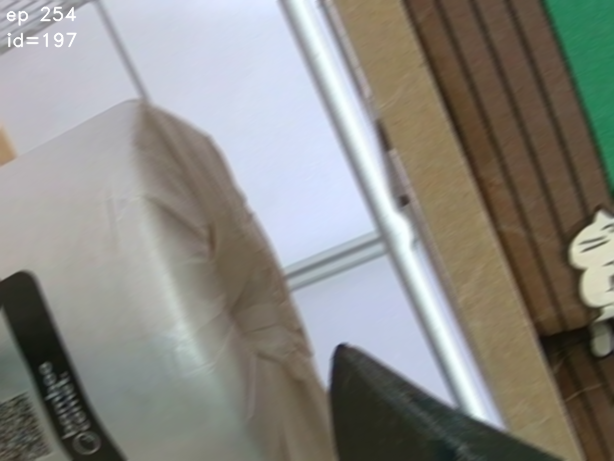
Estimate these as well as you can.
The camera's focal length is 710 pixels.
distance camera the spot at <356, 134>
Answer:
~107 millimeters
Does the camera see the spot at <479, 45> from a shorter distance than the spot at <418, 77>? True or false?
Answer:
false
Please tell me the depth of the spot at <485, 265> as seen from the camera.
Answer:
~112 millimeters
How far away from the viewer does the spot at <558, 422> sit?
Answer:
~118 millimeters
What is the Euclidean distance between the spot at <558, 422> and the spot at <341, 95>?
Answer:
~61 millimeters
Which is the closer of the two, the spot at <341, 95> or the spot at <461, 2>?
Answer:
the spot at <341, 95>
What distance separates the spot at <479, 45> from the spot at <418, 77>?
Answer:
~31 millimeters
